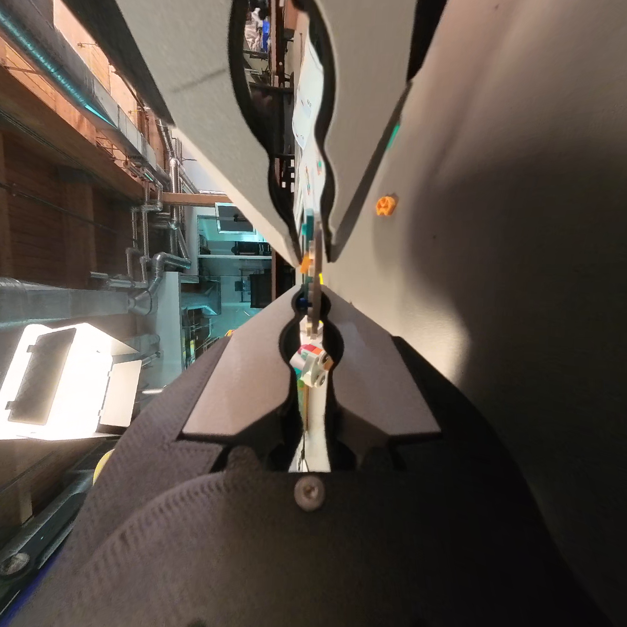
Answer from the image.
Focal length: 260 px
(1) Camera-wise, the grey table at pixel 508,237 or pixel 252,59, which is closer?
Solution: The nearer one is the grey table at pixel 508,237.
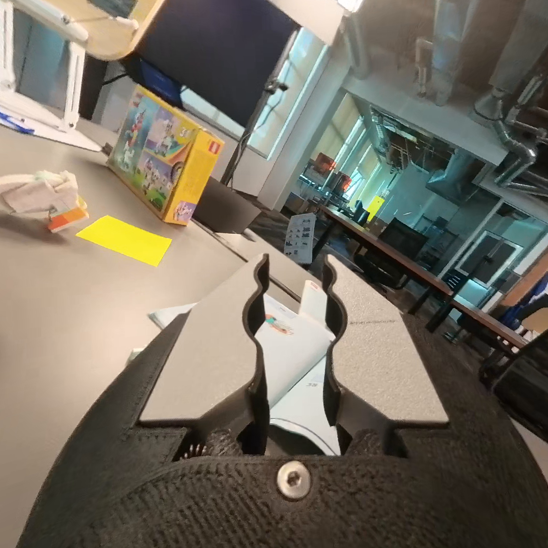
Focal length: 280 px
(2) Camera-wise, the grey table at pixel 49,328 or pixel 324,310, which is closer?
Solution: The nearer one is the grey table at pixel 49,328.
